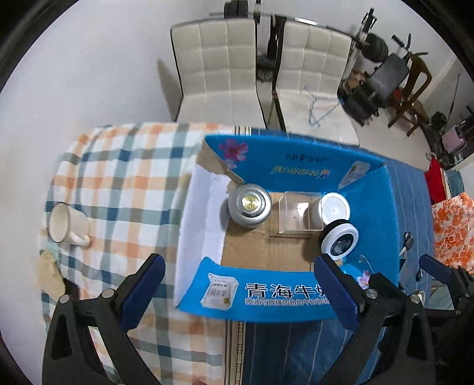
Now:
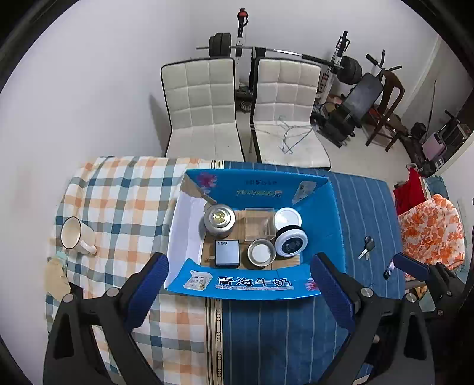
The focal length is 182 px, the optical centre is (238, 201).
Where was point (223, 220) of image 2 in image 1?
[256, 206]
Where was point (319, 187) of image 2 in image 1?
[373, 171]
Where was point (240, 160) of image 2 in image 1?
[266, 129]
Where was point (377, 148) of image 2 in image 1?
[398, 132]
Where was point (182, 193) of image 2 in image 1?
[199, 168]
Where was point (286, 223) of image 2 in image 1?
[334, 213]
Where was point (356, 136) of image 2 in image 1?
[379, 116]
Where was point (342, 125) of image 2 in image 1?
[367, 103]
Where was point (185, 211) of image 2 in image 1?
[202, 192]
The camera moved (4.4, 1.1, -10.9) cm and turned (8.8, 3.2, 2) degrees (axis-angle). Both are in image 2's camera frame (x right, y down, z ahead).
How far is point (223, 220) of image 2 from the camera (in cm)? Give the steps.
In image 1: (256, 206)
Lens distortion: small
Corrected for the turn = (256, 206) rotated by (-8.8, -3.2, -2) degrees = (247, 234)
Disparity in x = 247 - 223 = 24 px
Pixels from centre = 247 - 238 = 9 px
Depth = (focal length * move right - pixels from centre * move ahead) / disparity = (182 * 4.4 - 9 * (-10.9)) / 24 = (800.8 - (-98.1)) / 24 = 898.9 / 24 = 37.5 cm
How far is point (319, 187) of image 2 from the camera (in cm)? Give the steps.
In image 1: (373, 171)
Lens distortion: too large to triangulate
Depth by eye ≈ 39.5 cm
